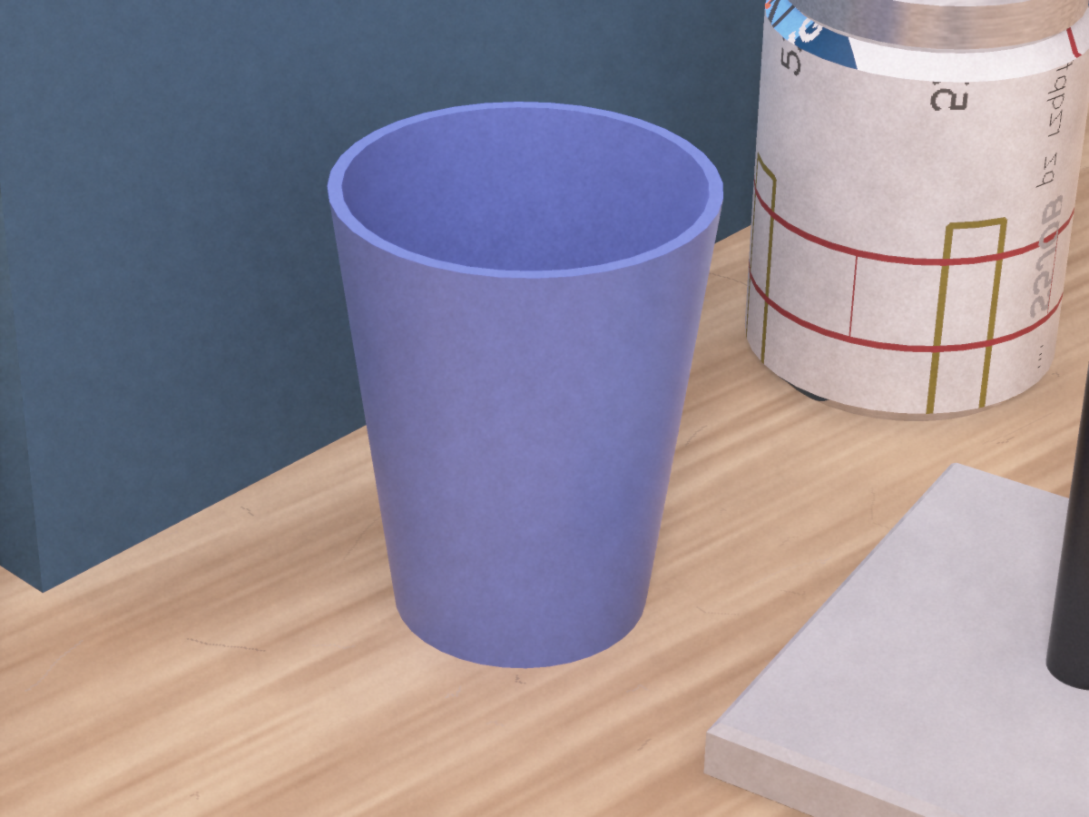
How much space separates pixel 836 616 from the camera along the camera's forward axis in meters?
0.58

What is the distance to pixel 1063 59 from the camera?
630 mm

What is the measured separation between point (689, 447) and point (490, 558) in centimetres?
11.4

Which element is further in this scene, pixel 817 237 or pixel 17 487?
pixel 817 237

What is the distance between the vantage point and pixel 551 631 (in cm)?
57.6

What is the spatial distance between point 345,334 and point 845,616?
0.504ft

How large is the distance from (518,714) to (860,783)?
0.08 meters

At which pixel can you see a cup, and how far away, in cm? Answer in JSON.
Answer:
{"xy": [523, 364], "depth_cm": 53.0}

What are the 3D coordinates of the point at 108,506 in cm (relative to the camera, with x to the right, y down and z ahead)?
(-10.3, 2.3, 61.0)

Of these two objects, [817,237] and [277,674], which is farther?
[817,237]

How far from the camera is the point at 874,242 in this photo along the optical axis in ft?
2.12

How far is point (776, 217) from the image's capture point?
66.5 centimetres

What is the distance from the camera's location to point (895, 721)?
1.785 feet

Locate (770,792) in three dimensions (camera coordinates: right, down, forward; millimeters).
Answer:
(47, 80, 541)

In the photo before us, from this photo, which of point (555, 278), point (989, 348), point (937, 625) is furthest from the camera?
point (989, 348)

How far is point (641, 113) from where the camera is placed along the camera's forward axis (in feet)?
2.33

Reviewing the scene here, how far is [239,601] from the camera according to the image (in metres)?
0.60

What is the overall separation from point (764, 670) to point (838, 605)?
29 millimetres
